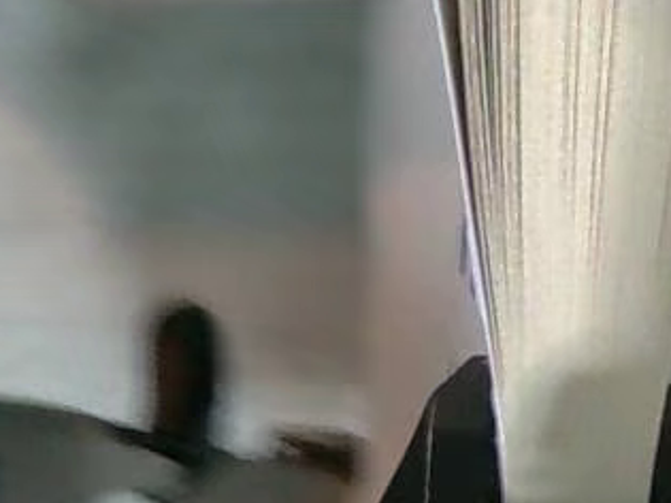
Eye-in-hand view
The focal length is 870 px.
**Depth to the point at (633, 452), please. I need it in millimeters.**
71 millimeters.

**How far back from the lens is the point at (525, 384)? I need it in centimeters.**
7.1 centimeters.

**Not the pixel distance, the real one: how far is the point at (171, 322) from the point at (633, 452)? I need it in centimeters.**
70.8 centimeters.

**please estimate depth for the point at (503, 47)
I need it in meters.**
0.066 meters.

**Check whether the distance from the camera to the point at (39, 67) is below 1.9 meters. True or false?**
True.

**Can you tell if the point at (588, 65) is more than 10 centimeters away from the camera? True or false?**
False.

